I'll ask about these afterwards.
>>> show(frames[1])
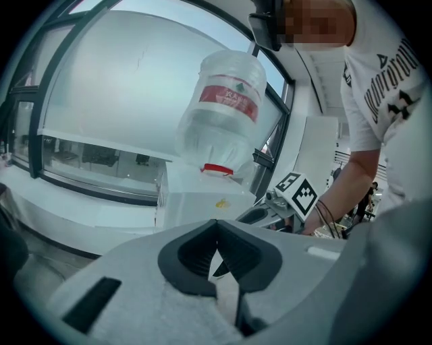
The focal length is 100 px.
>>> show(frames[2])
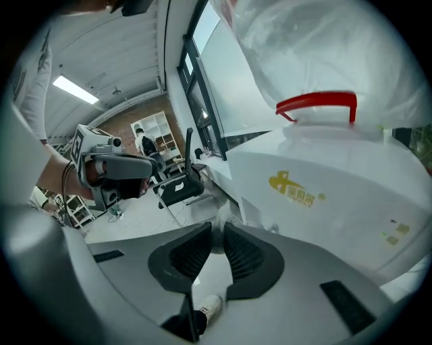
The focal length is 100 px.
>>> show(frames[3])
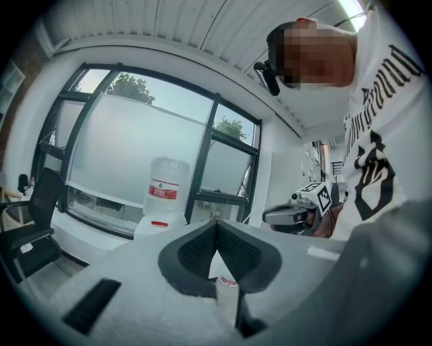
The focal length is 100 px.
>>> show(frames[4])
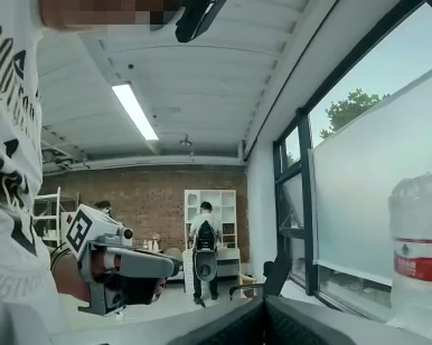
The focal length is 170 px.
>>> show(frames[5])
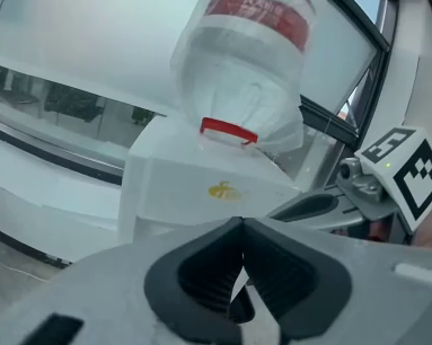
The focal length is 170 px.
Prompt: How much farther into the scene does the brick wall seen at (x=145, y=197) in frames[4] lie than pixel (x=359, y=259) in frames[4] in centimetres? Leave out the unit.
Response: 277.9

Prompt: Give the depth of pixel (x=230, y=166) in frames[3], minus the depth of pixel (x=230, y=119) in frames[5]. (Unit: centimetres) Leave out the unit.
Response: 127.6

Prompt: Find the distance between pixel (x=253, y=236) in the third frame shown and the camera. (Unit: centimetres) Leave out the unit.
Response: 6.3

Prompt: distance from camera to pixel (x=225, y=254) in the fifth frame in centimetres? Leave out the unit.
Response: 9.0

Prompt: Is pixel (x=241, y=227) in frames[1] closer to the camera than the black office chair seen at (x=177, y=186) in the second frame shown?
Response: Yes.

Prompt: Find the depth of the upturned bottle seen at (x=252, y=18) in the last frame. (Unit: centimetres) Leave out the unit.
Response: 18.7

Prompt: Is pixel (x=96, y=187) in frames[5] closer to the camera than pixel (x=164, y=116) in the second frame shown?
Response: Yes.

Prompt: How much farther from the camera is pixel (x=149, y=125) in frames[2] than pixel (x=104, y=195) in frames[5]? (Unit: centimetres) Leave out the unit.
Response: 168.2

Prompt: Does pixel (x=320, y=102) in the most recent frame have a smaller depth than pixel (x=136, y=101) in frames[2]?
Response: Yes.

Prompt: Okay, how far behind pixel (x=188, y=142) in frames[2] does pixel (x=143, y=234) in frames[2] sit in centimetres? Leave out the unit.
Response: 27.9

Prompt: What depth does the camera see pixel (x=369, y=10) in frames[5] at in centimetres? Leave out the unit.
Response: 65.0

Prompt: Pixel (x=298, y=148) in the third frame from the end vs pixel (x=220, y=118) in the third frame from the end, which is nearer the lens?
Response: pixel (x=298, y=148) in the third frame from the end

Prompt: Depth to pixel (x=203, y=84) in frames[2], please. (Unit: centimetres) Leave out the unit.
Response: 117.2

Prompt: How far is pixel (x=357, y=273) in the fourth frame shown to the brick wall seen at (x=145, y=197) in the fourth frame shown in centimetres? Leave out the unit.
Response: 381.0

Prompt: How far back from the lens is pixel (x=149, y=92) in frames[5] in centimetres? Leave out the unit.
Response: 73.7

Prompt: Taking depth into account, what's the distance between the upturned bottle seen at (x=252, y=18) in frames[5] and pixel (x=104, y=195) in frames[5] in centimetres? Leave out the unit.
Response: 84.2

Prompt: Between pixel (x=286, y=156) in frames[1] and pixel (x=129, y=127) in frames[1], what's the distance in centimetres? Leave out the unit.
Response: 170.6

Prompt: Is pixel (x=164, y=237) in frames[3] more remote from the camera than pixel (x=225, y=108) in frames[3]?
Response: No.

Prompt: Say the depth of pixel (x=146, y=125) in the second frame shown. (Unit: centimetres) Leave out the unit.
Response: 237.8

